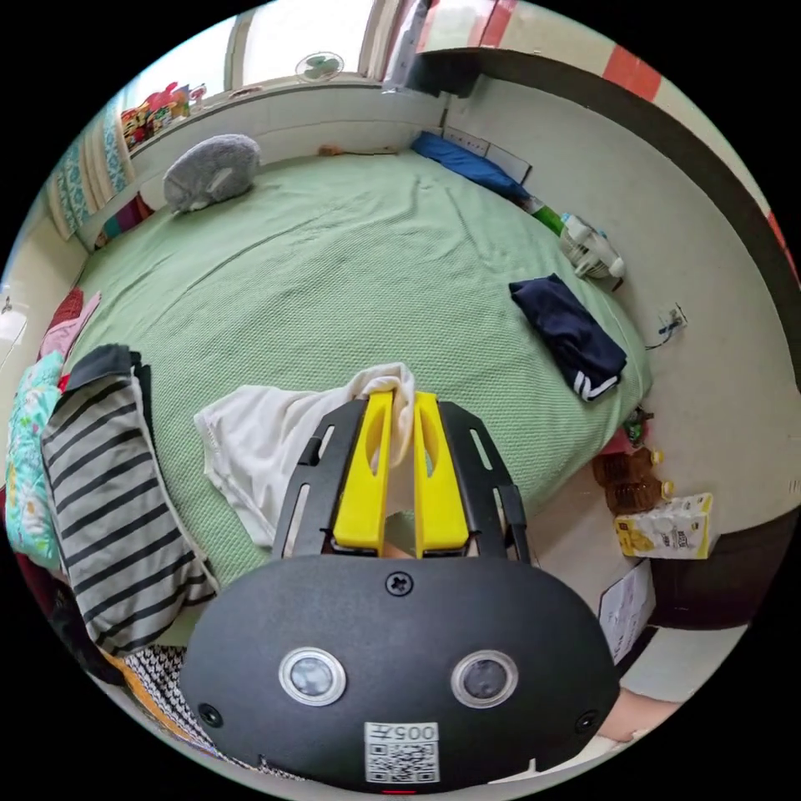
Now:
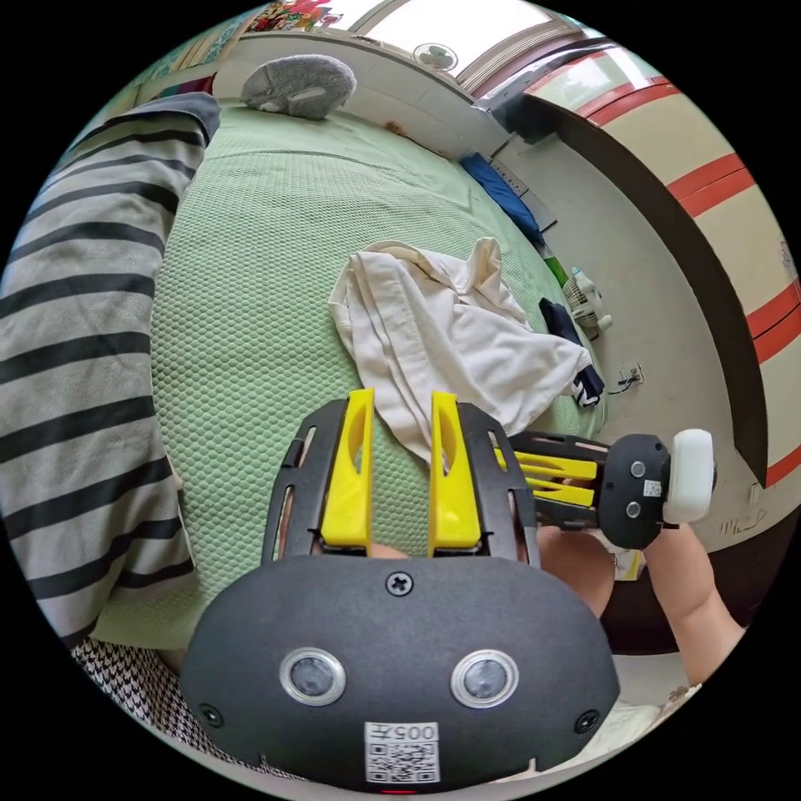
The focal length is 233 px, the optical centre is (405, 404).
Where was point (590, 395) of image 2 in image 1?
[600, 382]
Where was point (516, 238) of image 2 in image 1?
[483, 210]
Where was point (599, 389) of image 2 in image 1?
[617, 364]
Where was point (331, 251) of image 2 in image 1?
[248, 378]
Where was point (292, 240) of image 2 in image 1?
[221, 384]
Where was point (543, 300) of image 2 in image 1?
[512, 286]
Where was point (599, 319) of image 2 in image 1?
[609, 266]
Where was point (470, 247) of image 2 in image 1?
[395, 274]
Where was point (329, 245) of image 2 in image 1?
[246, 373]
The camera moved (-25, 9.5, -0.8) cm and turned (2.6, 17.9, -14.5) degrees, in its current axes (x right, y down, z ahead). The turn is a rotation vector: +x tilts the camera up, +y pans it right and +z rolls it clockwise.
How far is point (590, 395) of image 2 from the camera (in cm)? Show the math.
In image 1: (600, 382)
Lens distortion: too large to triangulate
Estimated depth ~ 57.9 cm
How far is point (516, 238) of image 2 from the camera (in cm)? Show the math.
In image 1: (483, 210)
Lens distortion: too large to triangulate
Estimated depth ~ 82.3 cm
